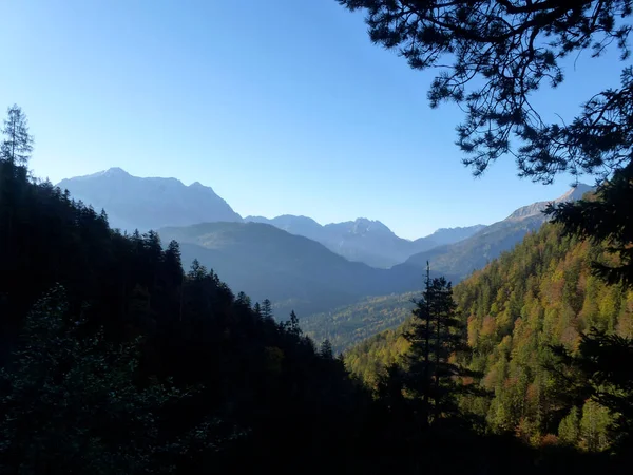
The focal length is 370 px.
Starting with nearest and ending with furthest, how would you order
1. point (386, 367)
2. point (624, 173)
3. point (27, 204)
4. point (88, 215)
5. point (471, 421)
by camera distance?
point (624, 173), point (471, 421), point (386, 367), point (27, 204), point (88, 215)

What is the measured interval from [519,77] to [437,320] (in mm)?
14658

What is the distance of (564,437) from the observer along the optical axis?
34188mm

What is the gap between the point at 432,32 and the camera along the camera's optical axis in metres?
5.39

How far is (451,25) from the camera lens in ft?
17.3

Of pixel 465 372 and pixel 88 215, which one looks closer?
pixel 465 372

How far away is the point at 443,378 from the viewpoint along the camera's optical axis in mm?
18094

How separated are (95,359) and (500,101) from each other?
8122 millimetres

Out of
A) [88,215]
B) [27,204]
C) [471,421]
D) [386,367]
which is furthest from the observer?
[88,215]

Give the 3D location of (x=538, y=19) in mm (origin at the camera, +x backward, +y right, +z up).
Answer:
(-4973, 2993, 2936)

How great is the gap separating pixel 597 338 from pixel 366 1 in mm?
6374

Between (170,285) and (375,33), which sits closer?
(375,33)

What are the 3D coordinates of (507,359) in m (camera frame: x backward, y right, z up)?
(-76.31, 39.61, -25.20)

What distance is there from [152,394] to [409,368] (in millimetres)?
14473

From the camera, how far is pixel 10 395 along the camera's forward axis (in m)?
5.52

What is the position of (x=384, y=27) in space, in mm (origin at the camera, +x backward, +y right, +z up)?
(-5570, 1027, 3162)

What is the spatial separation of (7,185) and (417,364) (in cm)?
4483

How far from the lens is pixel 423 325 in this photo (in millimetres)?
18750

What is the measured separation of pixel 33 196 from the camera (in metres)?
43.9

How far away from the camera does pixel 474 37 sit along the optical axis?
5.35m

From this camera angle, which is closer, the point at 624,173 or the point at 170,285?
the point at 624,173

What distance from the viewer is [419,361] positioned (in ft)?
60.5

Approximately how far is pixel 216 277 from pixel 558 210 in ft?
225
